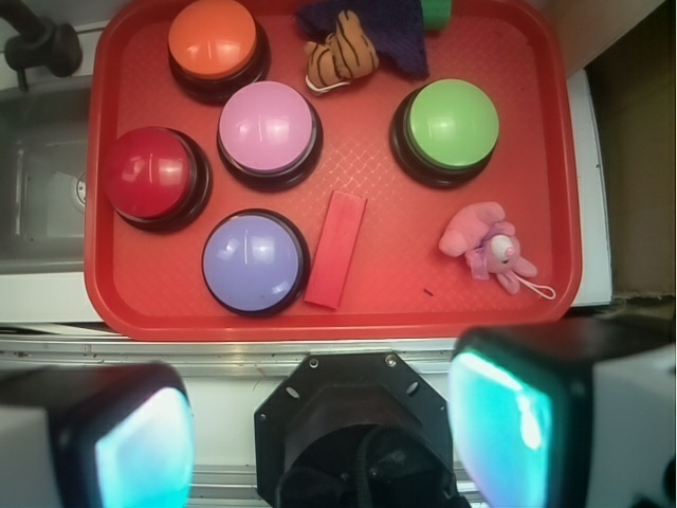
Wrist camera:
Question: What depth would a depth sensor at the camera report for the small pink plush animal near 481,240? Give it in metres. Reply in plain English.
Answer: 0.266 m or so.

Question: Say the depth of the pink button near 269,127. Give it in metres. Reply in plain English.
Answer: 0.259 m.

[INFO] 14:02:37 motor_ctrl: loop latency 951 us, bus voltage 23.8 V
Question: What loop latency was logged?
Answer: 951 us

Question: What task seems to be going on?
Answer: Picking or sorting objects on a tray

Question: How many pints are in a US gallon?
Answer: There are eight pints in a US gallon.

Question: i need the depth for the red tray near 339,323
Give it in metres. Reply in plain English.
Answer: Roughly 0.284 m from the viewpoint.

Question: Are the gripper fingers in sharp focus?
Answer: No, they're blurry

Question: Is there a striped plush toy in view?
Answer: Yes, a striped plush toy is near the top.

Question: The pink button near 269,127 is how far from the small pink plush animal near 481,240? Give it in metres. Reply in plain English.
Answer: Straight line: 0.183 m.

